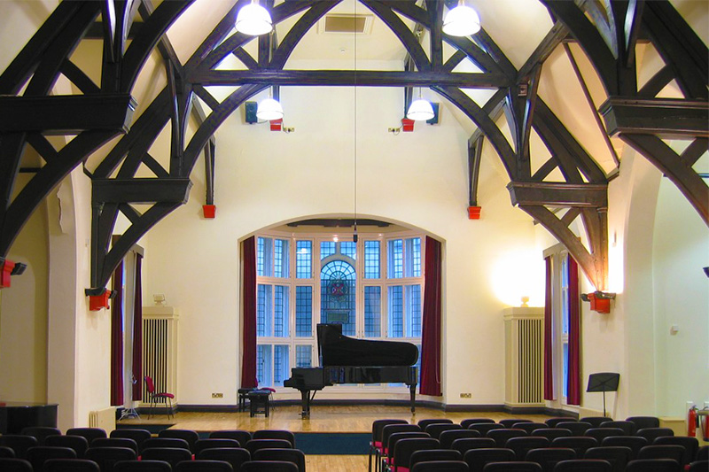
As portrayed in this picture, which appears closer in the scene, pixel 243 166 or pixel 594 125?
pixel 594 125

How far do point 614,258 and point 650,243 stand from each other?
0.52 meters

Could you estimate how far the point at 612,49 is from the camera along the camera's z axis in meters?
7.19

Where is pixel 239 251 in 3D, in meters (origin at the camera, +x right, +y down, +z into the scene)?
(-2.23, 0.31, 15.32)

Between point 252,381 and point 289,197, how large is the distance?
12.3 feet

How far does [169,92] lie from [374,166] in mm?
5363

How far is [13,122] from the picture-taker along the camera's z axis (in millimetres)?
7000

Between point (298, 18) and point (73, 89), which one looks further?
point (298, 18)

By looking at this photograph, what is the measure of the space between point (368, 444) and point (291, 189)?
5334 millimetres

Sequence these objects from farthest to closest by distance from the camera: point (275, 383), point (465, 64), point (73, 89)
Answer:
1. point (275, 383)
2. point (465, 64)
3. point (73, 89)

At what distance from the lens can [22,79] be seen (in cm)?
726

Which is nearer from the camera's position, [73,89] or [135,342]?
[73,89]

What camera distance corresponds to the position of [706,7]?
23.7 feet

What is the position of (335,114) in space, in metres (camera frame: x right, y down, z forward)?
(-0.35, -2.23, 14.50)

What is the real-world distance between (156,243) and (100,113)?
24.7 feet

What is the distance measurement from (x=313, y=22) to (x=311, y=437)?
19.1 feet

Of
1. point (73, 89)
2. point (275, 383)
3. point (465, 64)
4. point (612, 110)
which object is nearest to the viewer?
point (612, 110)

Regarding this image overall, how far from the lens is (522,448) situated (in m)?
6.46

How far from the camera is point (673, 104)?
7133mm

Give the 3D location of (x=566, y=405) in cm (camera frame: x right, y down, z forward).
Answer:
(356, 284, 1322)

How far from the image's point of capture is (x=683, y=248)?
10.2 metres

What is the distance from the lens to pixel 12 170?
23.1ft

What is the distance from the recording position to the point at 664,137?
728 cm
